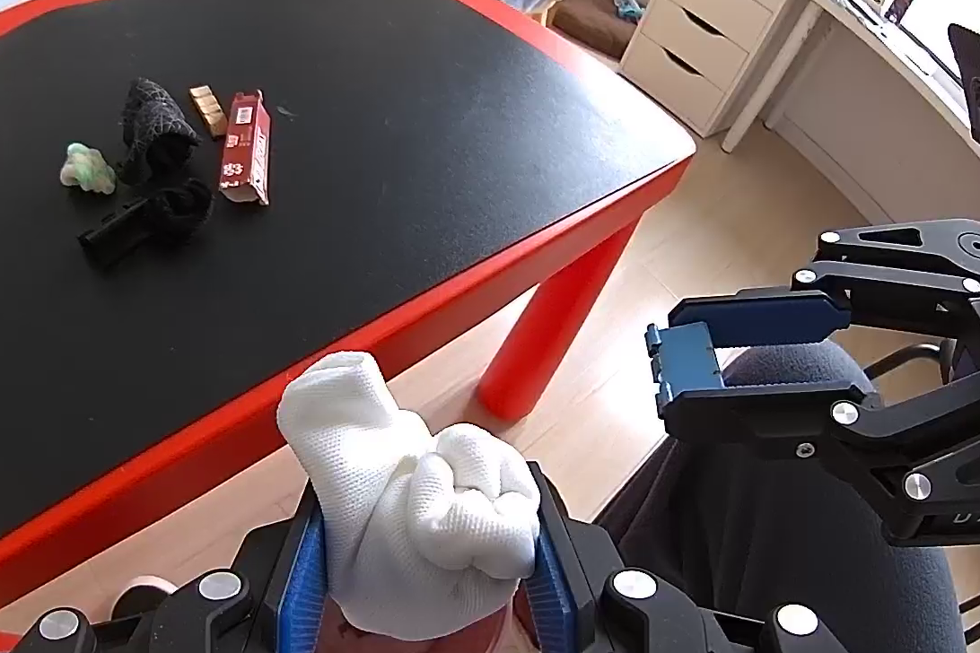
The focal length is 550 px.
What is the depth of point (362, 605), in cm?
10.0
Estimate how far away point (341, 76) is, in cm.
34.6
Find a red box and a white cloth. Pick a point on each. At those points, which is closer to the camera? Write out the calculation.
Red box: at (248, 134), depth ≈ 27.3 cm
White cloth: at (432, 522), depth ≈ 8.9 cm
Comparison: 8.9 < 27.3
Closer: white cloth
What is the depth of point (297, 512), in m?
0.096
